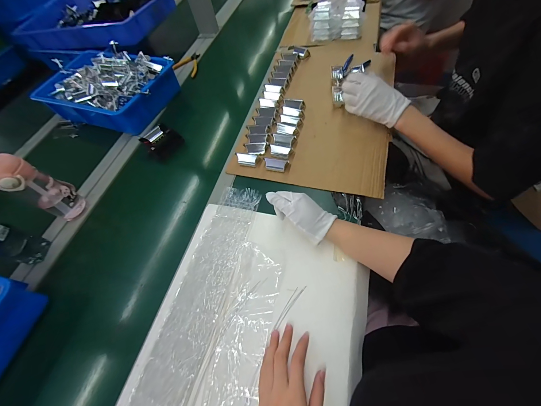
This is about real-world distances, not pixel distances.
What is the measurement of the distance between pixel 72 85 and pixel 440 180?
1221 millimetres

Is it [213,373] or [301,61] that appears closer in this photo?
[213,373]

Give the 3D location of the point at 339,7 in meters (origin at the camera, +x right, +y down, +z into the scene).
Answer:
(0.241, -0.681, 0.796)

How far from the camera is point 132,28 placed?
86.8 centimetres

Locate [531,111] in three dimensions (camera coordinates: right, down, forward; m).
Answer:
(0.416, -0.146, 0.363)

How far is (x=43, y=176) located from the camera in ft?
1.751

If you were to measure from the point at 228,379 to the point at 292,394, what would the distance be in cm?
11.2

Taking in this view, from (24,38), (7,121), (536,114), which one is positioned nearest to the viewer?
(536,114)

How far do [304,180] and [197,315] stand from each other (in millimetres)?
353

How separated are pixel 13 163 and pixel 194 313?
1.535ft

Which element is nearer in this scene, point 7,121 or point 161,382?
point 161,382

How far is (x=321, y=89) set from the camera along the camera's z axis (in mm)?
673

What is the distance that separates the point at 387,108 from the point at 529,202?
135.8 cm

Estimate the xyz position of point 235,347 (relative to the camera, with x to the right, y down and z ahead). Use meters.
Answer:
(-0.060, 0.246, 0.389)

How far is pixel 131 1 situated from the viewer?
37.08 inches

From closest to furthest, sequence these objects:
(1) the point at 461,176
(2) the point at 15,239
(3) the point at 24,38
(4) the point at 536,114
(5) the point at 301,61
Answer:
(4) the point at 536,114 → (1) the point at 461,176 → (2) the point at 15,239 → (5) the point at 301,61 → (3) the point at 24,38

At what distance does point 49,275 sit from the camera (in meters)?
0.517

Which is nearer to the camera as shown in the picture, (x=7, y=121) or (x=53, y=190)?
(x=53, y=190)

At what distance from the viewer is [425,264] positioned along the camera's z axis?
35.1 cm

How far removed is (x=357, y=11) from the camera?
0.764 metres

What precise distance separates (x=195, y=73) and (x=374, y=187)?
801mm

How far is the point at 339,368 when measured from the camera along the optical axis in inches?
13.97

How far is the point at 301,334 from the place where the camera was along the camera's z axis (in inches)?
15.08
